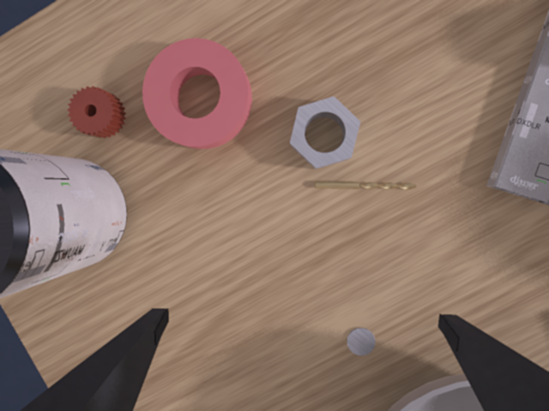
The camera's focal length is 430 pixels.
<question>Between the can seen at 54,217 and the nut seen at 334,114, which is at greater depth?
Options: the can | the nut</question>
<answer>the nut</answer>
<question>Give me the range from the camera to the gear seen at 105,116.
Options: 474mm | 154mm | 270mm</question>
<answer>270mm</answer>
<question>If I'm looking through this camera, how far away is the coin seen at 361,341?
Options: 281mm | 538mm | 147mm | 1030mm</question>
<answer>281mm</answer>
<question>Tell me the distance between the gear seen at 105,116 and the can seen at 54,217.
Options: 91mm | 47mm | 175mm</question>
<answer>91mm</answer>
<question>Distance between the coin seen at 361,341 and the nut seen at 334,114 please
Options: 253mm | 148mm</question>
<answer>148mm</answer>
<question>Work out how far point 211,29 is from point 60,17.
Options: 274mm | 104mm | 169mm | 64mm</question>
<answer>104mm</answer>
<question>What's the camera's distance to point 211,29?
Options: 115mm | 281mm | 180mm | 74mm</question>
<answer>281mm</answer>
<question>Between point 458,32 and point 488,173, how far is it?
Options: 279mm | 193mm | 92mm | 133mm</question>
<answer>92mm</answer>
